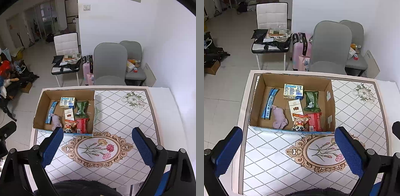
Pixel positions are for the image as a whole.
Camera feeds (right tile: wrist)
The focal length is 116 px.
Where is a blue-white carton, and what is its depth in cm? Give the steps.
Position in the image: (293, 90)
Edge pixels: (283, 90), (303, 92)
Span in the image = √((303 − 283)² + (92 − 90)²) = 20 px
True span ≈ 9.7 cm
Depth = focal length × true span / span in the image = 116 × 9.7 / 20 = 56.3 cm
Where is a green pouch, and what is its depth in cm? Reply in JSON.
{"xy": [311, 101], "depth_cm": 53.7}
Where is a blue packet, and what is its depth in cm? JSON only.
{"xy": [269, 103], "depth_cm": 54.4}
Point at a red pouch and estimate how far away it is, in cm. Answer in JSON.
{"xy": [313, 121], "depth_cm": 49.8}
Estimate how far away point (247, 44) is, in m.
1.926
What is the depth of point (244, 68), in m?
1.634
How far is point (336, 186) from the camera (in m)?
0.373
